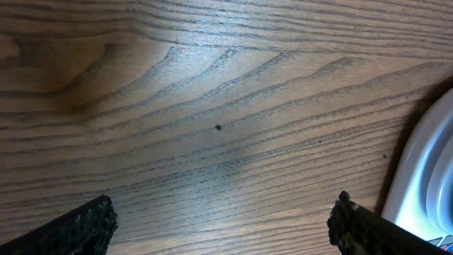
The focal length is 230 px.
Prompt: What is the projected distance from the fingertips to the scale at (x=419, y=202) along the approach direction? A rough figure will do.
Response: Around 8 cm to go.

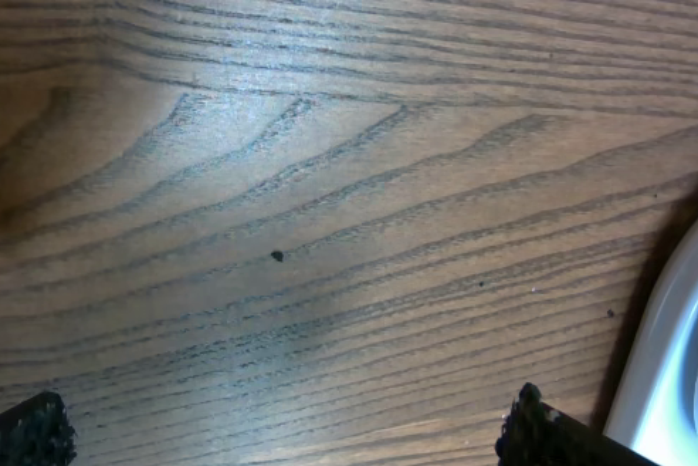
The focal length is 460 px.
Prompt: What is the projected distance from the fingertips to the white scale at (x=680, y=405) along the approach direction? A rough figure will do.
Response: Around 8 cm to go.

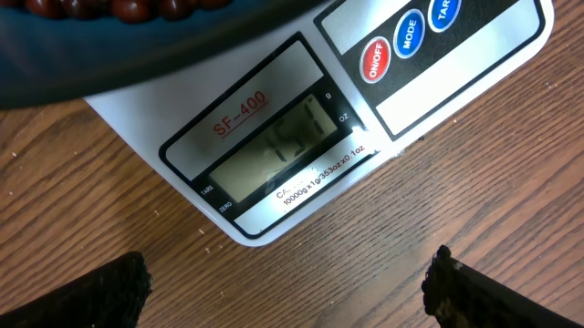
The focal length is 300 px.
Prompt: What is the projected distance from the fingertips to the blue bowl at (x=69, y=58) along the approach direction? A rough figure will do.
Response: Around 3 cm to go.

